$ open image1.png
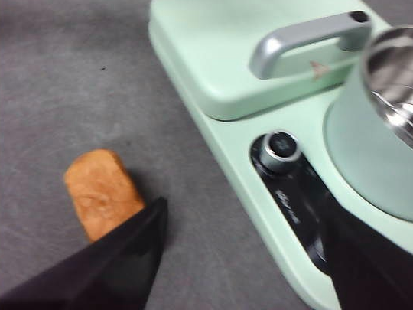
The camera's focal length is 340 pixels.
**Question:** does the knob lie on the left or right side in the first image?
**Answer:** Right.

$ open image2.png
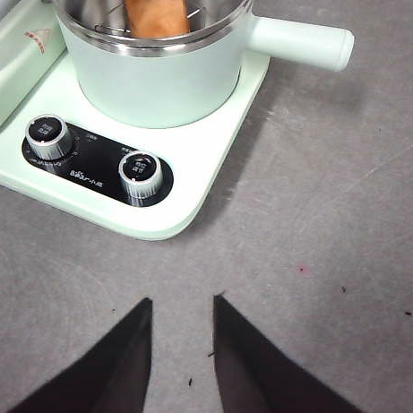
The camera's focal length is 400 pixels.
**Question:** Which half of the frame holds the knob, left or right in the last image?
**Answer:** Left.

